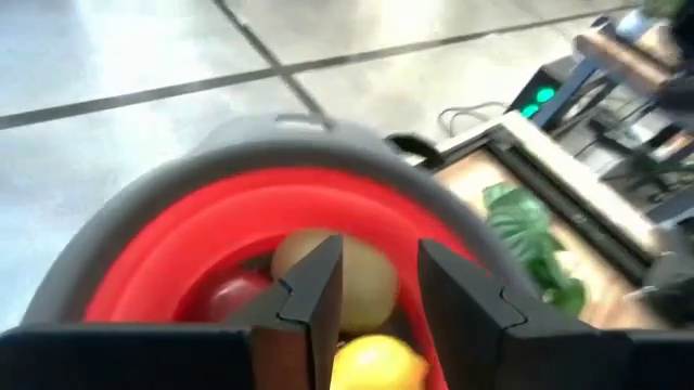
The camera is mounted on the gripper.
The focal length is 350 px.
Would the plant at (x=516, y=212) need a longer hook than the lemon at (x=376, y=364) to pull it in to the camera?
yes
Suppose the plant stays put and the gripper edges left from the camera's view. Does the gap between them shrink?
no
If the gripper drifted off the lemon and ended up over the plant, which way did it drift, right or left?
right
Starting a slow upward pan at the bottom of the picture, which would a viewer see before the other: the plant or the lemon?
the lemon
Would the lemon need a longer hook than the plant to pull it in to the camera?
no
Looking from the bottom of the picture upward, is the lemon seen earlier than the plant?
yes
